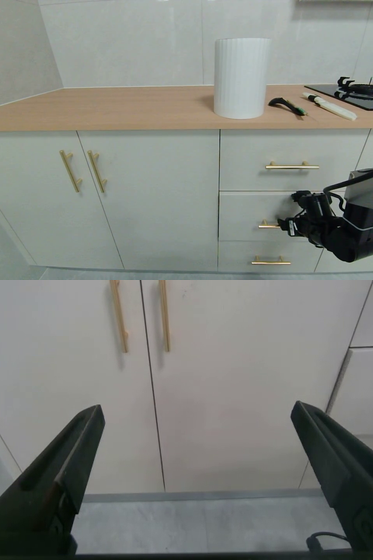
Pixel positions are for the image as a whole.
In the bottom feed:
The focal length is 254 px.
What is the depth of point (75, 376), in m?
0.53
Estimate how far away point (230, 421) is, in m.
0.60
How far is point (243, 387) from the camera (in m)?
0.55
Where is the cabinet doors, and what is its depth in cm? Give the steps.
Pixel: (244, 381)
Opposite edges: (154, 385), (332, 385)
Apparent size = 332 - 154 = 178 px
True size ~ 38.9 cm
Distance from the camera = focal length * true size / apparent size = 254 * 38.9 / 178 = 55.5 cm
